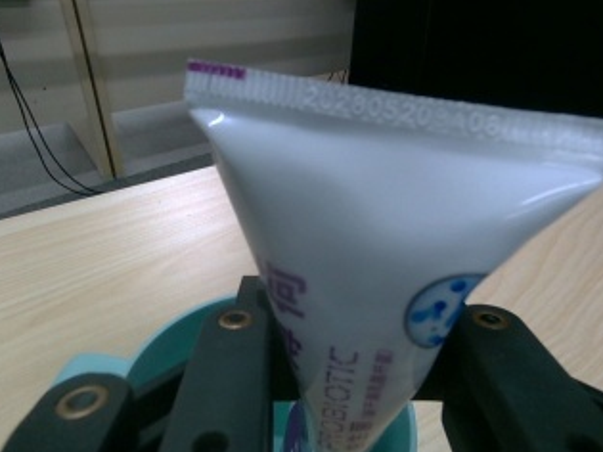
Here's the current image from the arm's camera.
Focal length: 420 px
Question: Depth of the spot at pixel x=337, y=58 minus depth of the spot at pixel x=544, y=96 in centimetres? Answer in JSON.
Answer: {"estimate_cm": 71.4}

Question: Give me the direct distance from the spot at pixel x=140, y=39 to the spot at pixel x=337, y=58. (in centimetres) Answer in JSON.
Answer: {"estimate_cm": 78.7}

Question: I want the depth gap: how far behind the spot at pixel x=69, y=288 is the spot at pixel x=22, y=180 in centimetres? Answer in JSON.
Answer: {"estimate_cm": 99.9}

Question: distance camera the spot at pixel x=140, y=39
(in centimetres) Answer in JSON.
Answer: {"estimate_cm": 119.1}

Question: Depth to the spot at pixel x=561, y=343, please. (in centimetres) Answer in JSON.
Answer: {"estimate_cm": 27.4}

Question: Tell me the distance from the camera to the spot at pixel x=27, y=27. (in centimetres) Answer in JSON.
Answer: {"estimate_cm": 100.0}

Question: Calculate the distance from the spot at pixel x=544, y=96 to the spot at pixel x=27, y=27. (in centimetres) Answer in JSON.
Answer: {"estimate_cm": 123.9}

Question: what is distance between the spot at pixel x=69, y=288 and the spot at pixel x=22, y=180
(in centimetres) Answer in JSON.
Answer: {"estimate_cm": 123.8}

